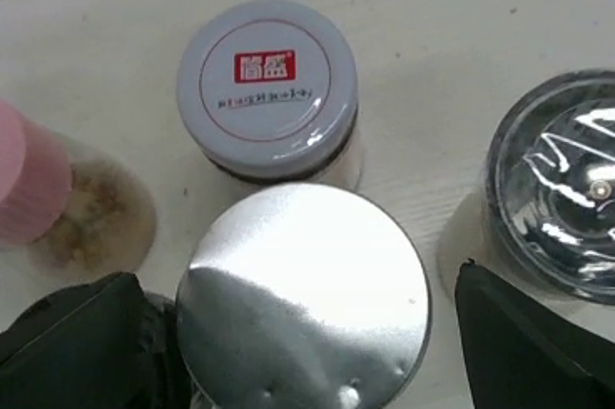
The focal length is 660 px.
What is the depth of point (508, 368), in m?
0.11
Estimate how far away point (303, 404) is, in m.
0.14
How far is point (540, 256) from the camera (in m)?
0.16
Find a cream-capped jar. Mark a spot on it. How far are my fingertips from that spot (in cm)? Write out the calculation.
Where the fingertips would meet: at (296, 284), depth ≈ 14.9 cm
Cream-capped jar: at (266, 89), depth ≈ 21.8 cm
Ahead = object depth - fingertip depth = 21.8 - 14.9 = 6.9 cm
Right of the fingertips ≈ -1.2 cm
Down from the fingertips ≈ -5.6 cm
Distance = sqrt(ahead^2 + right^2 + down^2) = sqrt(6.9^2 + (-1.2)^2 + (-5.6)^2) = 9.0 cm
